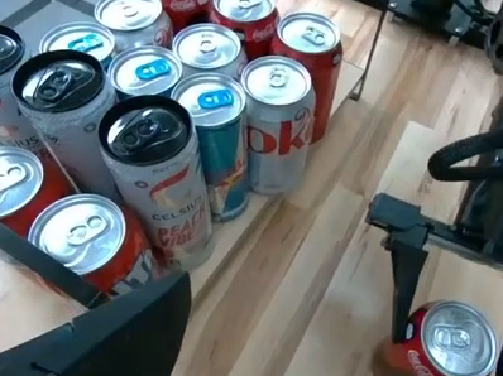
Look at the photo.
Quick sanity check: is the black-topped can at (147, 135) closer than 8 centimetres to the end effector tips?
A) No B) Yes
A
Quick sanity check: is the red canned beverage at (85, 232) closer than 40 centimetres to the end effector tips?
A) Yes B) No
A
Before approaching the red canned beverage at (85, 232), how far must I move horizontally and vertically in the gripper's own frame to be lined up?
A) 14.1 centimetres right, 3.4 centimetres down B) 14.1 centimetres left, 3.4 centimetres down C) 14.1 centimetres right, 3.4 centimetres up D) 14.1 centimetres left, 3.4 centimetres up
B
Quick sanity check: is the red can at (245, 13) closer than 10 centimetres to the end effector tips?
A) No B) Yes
A
